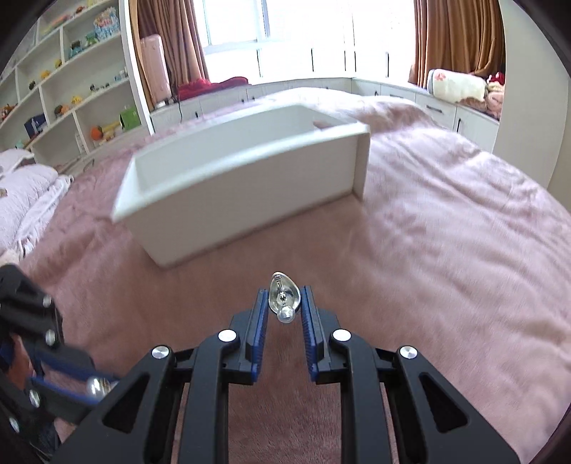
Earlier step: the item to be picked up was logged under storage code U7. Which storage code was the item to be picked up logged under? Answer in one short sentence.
It was logged under storage code U7.

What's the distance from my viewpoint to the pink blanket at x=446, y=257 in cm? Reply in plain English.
Approximately 20.8 cm.

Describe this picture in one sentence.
A dark gripper holds a small shiny item between its tips over a pinkish-brown fabric-like surface, with a white open box ahead and shelves, curtains and windows in the background.

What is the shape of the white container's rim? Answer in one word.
Rectangular

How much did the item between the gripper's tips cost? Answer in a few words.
Can't tell from the photo.

